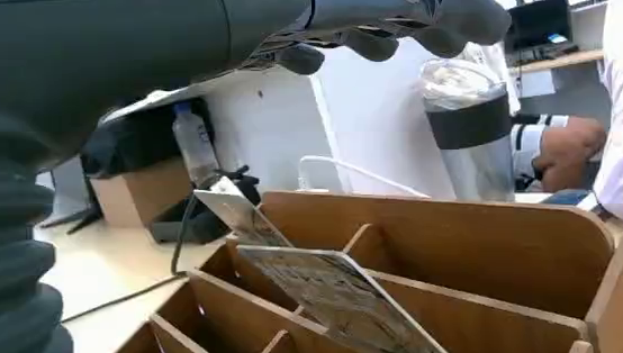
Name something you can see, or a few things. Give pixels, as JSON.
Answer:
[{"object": "card", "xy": [350, 308]}]

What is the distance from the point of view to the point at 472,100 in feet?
1.43

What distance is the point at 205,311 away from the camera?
0.24 metres

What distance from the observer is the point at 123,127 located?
1.04 m

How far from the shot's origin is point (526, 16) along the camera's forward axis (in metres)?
2.78
